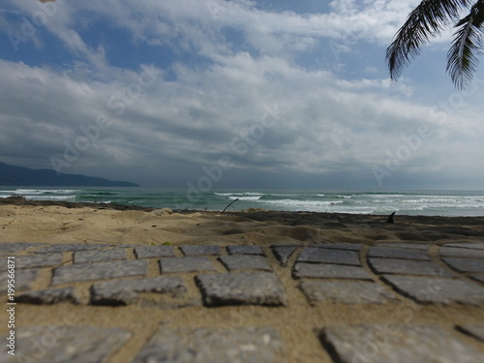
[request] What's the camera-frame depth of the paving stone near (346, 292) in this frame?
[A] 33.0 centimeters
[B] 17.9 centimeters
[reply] A
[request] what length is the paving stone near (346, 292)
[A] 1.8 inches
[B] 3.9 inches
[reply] B
